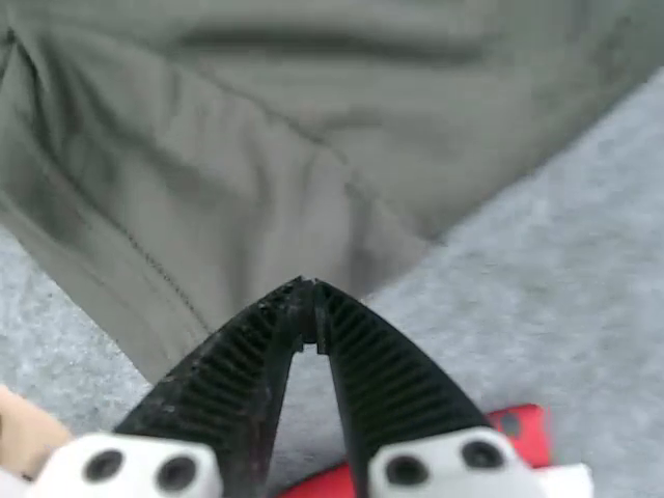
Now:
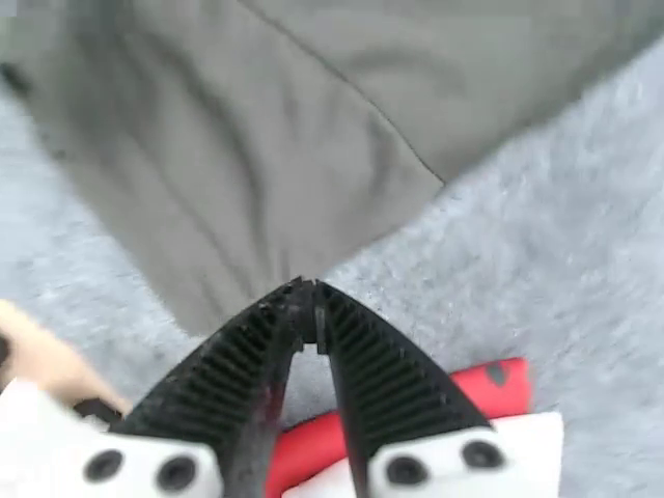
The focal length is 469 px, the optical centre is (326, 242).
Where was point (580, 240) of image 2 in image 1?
[592, 276]
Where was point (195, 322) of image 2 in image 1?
hidden
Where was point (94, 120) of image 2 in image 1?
[52, 194]
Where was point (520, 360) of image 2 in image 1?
[535, 406]
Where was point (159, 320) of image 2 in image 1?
[142, 386]
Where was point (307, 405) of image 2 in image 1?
[306, 460]
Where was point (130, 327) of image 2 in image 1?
[113, 394]
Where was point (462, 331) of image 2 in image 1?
[467, 378]
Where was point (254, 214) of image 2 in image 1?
[229, 274]
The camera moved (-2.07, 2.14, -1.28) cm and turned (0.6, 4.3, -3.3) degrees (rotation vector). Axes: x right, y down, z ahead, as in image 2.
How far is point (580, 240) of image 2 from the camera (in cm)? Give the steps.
Match in image 1: (592, 276)
Lens distortion: small
With the camera's turn undone = (592, 276) rotated by (-0.6, -4.3, 3.3) degrees = (545, 293)
Parallax in y = 293 − 240 = 53 px
Pixels from centre = 293 − 242 = 51 px
Depth = (focal length × move down − pixels from centre × move ahead) ÷ parallax = (469 × 2.14 − 51 × (-1.28)) ÷ 53 = (1003.66 − (-65.28)) ÷ 53 = 1068.94 ÷ 53 = 20.2 cm
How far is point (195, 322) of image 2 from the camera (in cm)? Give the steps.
Match in image 1: hidden, so can't triangulate
Depth by eye ≈ 19.1 cm
